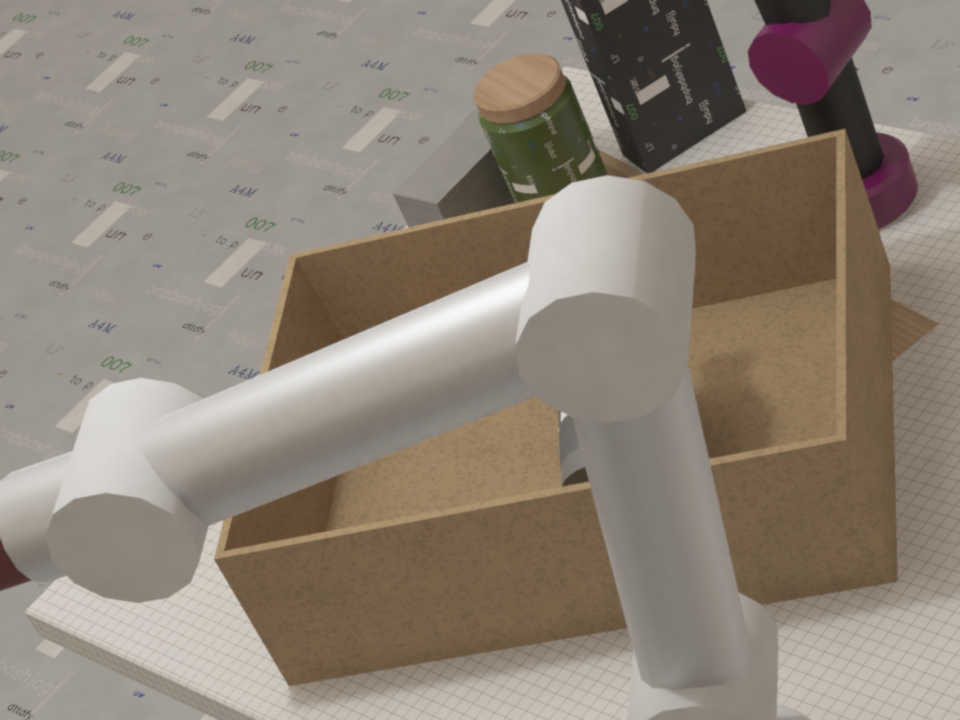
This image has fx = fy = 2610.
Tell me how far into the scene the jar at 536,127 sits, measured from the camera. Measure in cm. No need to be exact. Looks like 189 cm.
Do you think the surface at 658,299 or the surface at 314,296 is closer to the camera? The surface at 658,299 is closer to the camera.
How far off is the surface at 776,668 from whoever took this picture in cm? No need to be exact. Looks like 141 cm.
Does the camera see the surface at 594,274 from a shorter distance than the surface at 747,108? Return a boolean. True
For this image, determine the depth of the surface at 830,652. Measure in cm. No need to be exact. Close to 154 cm.
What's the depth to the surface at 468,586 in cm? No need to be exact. The camera is 161 cm from the surface at 468,586.
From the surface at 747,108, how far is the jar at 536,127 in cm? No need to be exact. Estimated: 19 cm.
